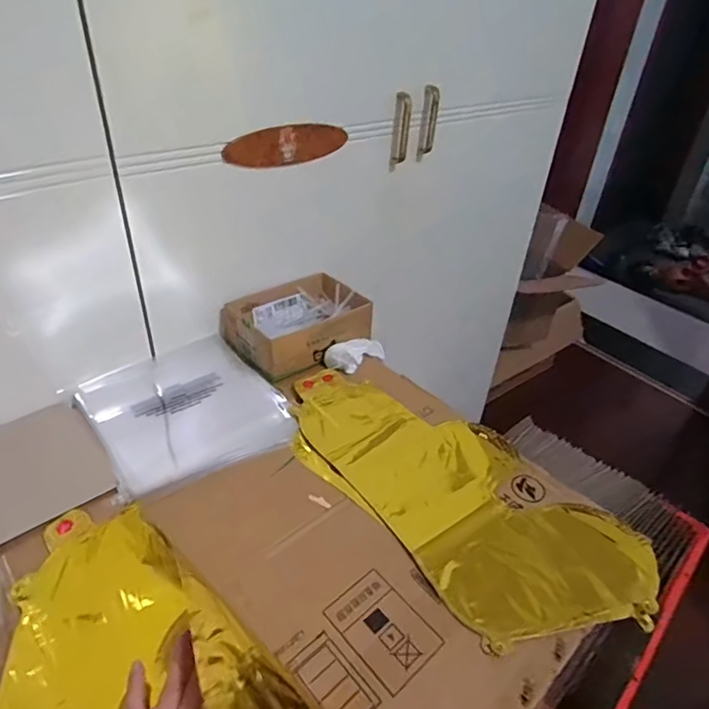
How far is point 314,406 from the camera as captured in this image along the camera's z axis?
67.5 centimetres

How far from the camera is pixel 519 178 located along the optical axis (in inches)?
46.91

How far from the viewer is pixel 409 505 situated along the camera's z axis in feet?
1.869

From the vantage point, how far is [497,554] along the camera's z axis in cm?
52.6

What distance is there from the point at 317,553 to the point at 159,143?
52.6 centimetres

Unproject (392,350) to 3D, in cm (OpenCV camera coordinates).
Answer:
(12.4, -1.2, 169.5)

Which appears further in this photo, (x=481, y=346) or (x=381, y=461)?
(x=481, y=346)

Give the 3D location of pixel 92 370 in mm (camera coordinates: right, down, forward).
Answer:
(-340, 21, 679)

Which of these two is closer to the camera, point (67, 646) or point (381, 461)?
point (67, 646)

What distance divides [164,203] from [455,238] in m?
0.917

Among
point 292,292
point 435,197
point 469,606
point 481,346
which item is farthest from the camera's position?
point 481,346

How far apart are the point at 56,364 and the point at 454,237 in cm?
103.3

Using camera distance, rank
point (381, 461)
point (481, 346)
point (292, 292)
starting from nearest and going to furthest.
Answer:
point (381, 461)
point (292, 292)
point (481, 346)

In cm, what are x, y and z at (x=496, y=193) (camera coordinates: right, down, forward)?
(33.8, -38.4, 125.0)

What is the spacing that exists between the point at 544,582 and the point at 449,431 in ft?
0.667

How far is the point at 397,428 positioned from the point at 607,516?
254mm

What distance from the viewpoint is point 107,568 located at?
48.2 cm

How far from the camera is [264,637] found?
0.443m

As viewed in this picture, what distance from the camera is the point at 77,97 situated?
0.620 meters

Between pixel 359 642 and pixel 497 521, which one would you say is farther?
pixel 497 521

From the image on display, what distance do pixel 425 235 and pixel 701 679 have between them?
4.652 feet

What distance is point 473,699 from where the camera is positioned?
427 millimetres

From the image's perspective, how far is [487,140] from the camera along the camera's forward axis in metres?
1.196
